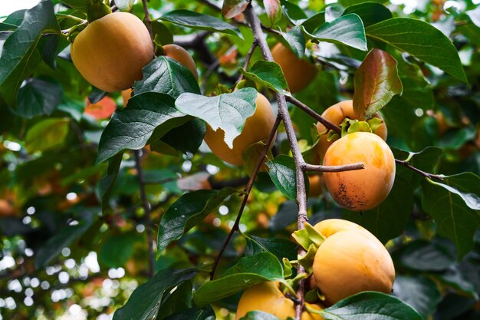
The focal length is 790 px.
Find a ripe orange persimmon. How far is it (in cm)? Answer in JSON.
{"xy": [350, 262], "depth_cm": 53.3}
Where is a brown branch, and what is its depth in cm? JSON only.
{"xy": [245, 196], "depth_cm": 63.7}
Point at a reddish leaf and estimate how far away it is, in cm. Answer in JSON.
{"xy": [376, 83], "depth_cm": 67.7}
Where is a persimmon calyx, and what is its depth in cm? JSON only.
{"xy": [308, 237], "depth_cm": 55.8}
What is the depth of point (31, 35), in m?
0.64
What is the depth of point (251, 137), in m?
0.68
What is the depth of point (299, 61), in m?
0.86
